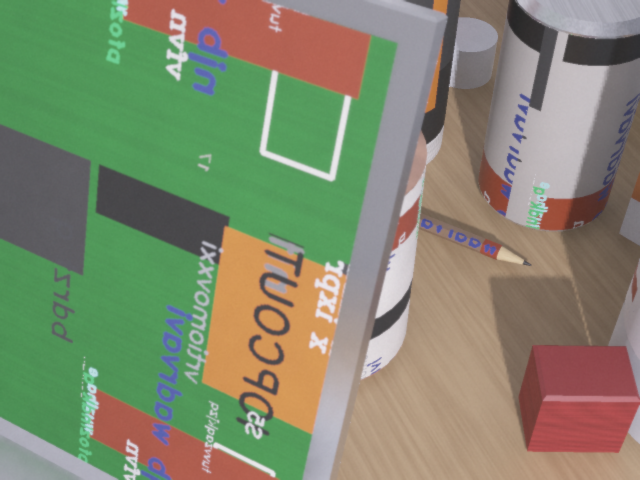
Question: How far back from the lens is the spot at (x=366, y=338) in centimetres?
Answer: That's 29.7 cm.

Question: Which is farther out, the spot at (x=92, y=130) or the cap at pixel (x=473, y=53)?
Answer: The cap at pixel (x=473, y=53) is the farther one.

Question: Which is nearer to us in this shot, the spot at (x=97, y=338) or the spot at (x=383, y=145)?
Answer: Should be the spot at (x=383, y=145).

Question: Which lies at the greater depth: the spot at (x=309, y=52) or the block at pixel (x=578, y=398)?
Answer: It's the block at pixel (x=578, y=398).

Question: Find the distance between the cap at pixel (x=473, y=53) and the block at pixel (x=578, y=398). Use centimetres.
Answer: It's about 24.0 cm.

Question: Guess how far the spot at (x=321, y=349) is from the lens. Use centimetres.
Answer: Its depth is about 30.1 cm.

Question: Work out how far the spot at (x=383, y=335) is from the camera's viewpoint. Use centimetres.
Answer: I'd estimate 40.5 cm.

